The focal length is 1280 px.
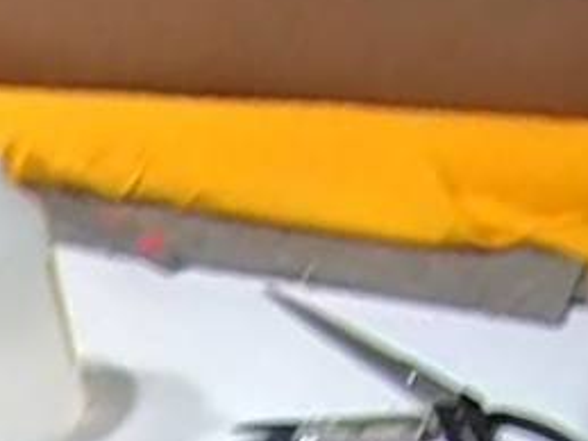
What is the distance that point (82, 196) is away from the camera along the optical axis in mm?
855

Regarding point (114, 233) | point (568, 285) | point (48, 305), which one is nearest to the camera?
point (48, 305)

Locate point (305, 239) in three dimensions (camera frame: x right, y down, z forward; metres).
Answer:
(0.007, 0.012, 0.792)

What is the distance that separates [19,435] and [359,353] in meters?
0.190

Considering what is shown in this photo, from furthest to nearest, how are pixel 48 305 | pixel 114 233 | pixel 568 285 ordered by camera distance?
1. pixel 114 233
2. pixel 568 285
3. pixel 48 305

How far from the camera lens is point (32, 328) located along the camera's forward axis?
2.178 feet

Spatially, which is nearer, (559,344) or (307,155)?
(559,344)

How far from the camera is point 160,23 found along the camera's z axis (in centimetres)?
114.0

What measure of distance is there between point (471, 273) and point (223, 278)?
0.493 ft

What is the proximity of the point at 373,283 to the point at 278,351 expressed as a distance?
3.26 inches

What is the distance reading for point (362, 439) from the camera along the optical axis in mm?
647

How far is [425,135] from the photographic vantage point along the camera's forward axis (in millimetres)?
797

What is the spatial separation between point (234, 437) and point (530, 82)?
415 millimetres

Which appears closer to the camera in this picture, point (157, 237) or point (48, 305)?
point (48, 305)

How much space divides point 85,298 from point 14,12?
0.451 metres

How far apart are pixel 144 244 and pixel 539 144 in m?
0.257

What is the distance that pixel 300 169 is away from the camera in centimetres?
88.4

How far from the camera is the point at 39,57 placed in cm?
118.2

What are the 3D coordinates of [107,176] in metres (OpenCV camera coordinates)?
(-0.127, -0.030, 0.875)

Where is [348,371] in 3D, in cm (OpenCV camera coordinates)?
(3.0, 8.4, 71.0)

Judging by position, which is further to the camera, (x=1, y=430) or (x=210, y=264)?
(x=210, y=264)

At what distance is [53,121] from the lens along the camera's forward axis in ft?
2.875

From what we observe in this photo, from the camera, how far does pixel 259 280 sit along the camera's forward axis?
78.1 centimetres
